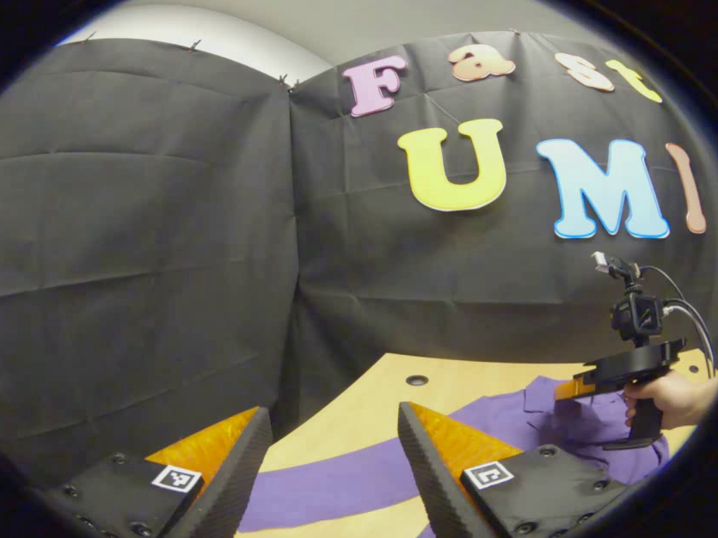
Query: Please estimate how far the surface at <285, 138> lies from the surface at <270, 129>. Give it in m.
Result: It comes to 0.103 m.
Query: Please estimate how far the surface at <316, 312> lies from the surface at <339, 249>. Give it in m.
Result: It comes to 0.304 m.
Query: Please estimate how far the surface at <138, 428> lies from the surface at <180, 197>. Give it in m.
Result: It comes to 0.833 m.
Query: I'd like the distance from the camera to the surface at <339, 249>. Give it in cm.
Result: About 101.8 cm.
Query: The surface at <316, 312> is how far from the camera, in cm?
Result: Its depth is about 108.4 cm.
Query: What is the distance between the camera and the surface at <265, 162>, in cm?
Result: Roughly 104.2 cm from the viewpoint.
